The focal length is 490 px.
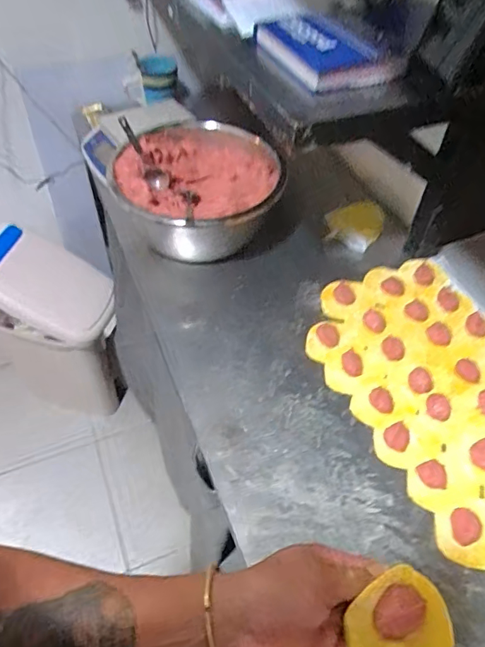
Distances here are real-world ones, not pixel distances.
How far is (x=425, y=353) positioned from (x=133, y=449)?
100.4cm

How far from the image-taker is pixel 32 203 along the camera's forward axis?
115.1cm

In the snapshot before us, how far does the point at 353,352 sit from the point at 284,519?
26.3 cm

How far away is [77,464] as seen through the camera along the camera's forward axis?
4.949 feet

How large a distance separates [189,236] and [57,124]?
1.981 feet

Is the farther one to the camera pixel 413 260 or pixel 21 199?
pixel 21 199

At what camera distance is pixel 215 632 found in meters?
0.341

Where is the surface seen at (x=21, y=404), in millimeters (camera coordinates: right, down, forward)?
(-700, 257, 1545)

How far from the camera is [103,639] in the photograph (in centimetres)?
33.5

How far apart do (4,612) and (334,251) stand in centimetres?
68.2

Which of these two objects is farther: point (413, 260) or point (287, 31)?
point (413, 260)

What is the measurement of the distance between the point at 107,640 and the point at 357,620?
178mm

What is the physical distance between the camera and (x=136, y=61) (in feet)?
3.407

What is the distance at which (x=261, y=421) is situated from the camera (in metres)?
0.639

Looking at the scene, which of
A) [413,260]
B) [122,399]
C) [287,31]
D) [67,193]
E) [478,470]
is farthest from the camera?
[122,399]

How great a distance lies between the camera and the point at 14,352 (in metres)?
1.494

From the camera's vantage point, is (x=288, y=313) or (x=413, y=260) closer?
(x=288, y=313)

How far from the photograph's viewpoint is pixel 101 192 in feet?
3.172

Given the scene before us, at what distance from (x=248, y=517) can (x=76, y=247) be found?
92.1 cm

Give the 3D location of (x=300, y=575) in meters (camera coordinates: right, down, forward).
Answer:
(0.043, 0.184, 0.354)

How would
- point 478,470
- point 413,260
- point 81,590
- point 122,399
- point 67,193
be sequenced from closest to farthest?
point 81,590 < point 478,470 < point 413,260 < point 67,193 < point 122,399

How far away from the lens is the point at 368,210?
2.838 ft

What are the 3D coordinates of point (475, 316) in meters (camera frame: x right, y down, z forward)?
(0.360, -0.011, 0.754)
